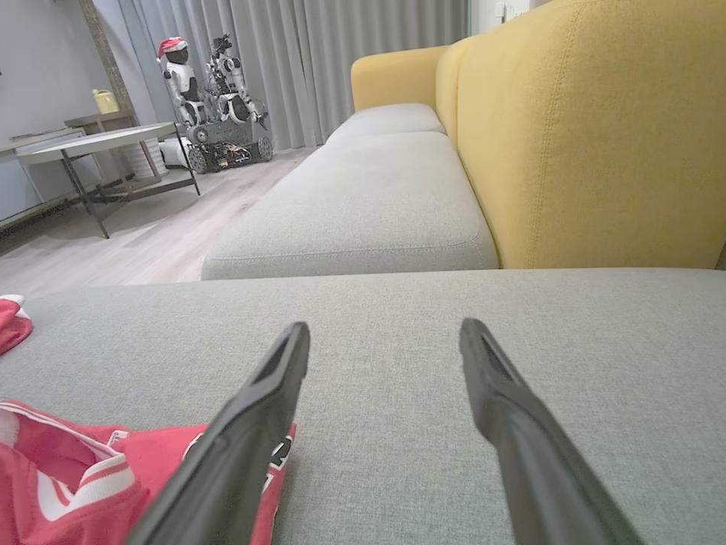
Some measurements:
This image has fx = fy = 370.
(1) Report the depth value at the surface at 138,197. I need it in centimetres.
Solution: 235 centimetres
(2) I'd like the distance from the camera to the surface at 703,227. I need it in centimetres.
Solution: 50 centimetres
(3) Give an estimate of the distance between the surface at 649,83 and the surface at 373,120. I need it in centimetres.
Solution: 180 centimetres
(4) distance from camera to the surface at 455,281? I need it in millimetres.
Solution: 434 millimetres
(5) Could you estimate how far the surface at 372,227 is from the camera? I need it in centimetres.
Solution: 69 centimetres
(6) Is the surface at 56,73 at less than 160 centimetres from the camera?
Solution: No
